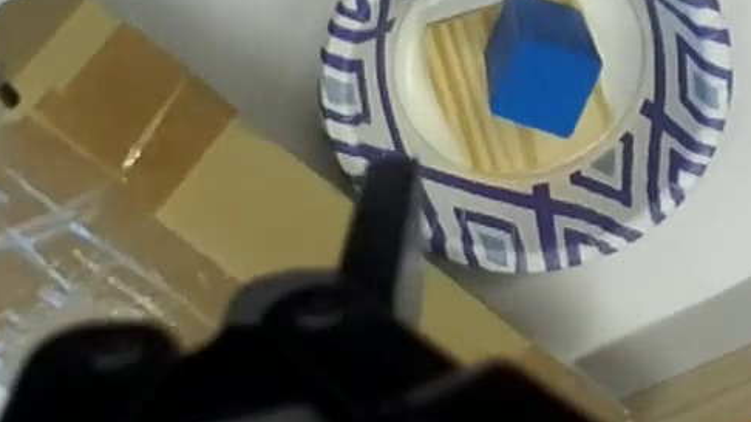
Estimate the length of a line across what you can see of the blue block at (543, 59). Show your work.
Real span ≈ 4.8 cm
Endpoints: (521, 125), (562, 5)
Span in pixels = √((562 − 521)² + (125 − 5)²) = 127 px
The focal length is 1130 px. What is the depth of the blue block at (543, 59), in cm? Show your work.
Depth = focal length × real span / span in pixels = 1130 × 4.8 / 127 = 42.7 cm
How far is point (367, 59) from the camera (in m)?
0.415
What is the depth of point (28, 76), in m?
0.351
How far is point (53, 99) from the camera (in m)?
0.354
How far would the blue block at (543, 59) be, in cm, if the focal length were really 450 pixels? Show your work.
Depth = focal length × real span / span in pixels = 450 × 4.8 / 127 = 17.0 cm
